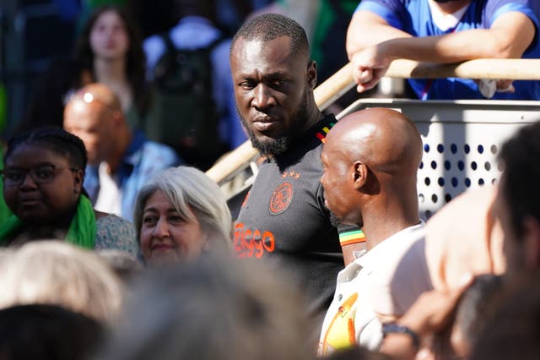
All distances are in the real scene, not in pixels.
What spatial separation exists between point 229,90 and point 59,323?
1043 centimetres

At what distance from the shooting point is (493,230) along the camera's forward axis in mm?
5461

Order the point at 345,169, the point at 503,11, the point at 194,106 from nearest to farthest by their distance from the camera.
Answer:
the point at 345,169, the point at 503,11, the point at 194,106

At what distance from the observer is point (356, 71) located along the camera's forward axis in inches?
335

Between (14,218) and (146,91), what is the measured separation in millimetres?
4877

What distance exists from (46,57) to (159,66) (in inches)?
224

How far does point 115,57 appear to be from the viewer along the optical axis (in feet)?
48.1

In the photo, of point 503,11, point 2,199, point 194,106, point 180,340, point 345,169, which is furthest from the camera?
point 194,106

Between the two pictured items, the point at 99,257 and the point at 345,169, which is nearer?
the point at 99,257

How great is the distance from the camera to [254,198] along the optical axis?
8.31 meters

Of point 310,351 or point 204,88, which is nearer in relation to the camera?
point 310,351

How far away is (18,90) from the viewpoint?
788 inches

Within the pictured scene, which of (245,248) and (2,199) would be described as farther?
(2,199)

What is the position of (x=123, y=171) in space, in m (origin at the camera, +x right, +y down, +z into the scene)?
(-0.88, -0.05, 13.03)

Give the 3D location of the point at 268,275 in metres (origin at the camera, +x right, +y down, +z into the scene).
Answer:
(0.00, 0.16, 3.67)

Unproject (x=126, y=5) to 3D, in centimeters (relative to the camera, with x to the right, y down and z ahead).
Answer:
(-113, -137, 1706)

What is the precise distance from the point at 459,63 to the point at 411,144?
121 cm

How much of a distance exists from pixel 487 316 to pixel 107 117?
907 centimetres

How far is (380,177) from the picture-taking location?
7.16 metres

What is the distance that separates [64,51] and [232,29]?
13.7 feet

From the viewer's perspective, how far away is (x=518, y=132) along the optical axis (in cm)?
445

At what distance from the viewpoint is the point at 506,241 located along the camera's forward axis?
4.47 metres

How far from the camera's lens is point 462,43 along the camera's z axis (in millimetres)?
8398
